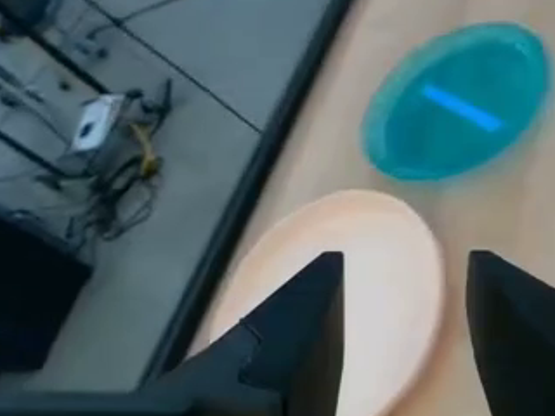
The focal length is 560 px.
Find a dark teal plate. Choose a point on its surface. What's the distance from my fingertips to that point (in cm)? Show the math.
Where the fingertips would meet: pixel (405, 286), depth ≈ 11.0 cm
Dark teal plate: pixel (458, 101), depth ≈ 44.4 cm
Forward = object depth − fingertip depth = 44.4 − 11.0 = 33.4 cm
Right of the fingertips ≈ 7.3 cm
Down from the fingertips ≈ -8.8 cm
Distance = √(forward² + right² + down²) = √(33.4² + 7.3² + (-8.8)²) = 35.3 cm
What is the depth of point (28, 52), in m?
3.488
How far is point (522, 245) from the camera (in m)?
0.340
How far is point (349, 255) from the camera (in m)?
0.414
